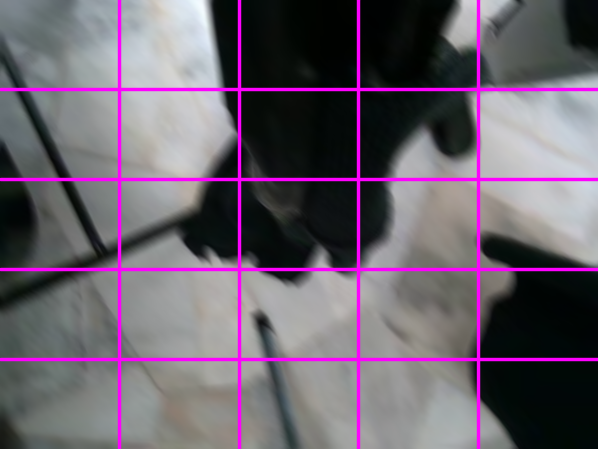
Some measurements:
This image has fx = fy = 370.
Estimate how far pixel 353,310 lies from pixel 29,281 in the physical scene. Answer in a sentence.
The distance from pixel 29,281 to pixel 353,310 is 18.9 in.
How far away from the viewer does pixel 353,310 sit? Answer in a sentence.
Pixel 353,310 appears at a camera distance of 26.5 in.
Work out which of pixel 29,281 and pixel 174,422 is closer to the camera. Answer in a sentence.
Looking at pixel 29,281 and pixel 174,422, the camera sits closer to pixel 29,281.
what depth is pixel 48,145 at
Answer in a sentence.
The camera is separated from pixel 48,145 by 18.3 in.
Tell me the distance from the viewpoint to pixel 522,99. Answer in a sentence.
Pixel 522,99 appears at a camera distance of 24.3 in.
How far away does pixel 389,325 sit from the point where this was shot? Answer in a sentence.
The z-distance from the camera to pixel 389,325 is 26.8 in.
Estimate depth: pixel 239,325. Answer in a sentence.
Pixel 239,325 lies at roughly 26.4 in from the camera.
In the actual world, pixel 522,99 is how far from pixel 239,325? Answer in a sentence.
The straight-line distance between pixel 522,99 and pixel 239,325 is 24.2 in.
